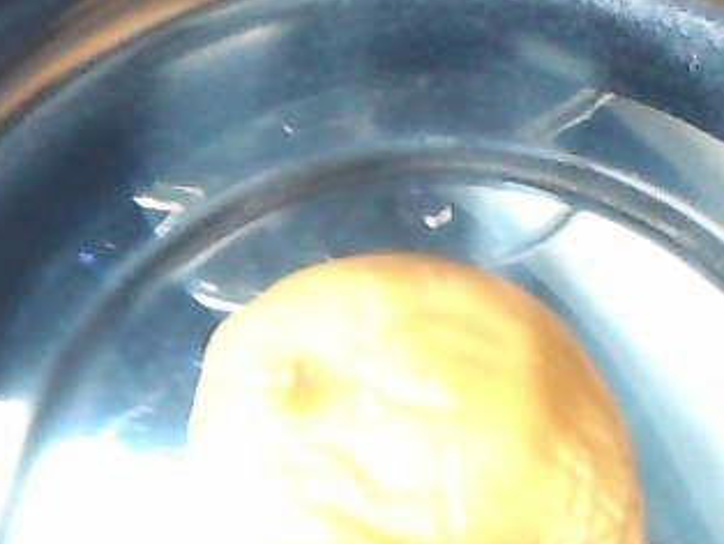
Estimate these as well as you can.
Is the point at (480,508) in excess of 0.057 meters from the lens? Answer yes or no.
Yes.
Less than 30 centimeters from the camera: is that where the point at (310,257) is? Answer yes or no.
Yes.
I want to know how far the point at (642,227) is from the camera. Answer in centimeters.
About 14.9 centimeters from the camera.
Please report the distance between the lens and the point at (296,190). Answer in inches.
6.2 inches.
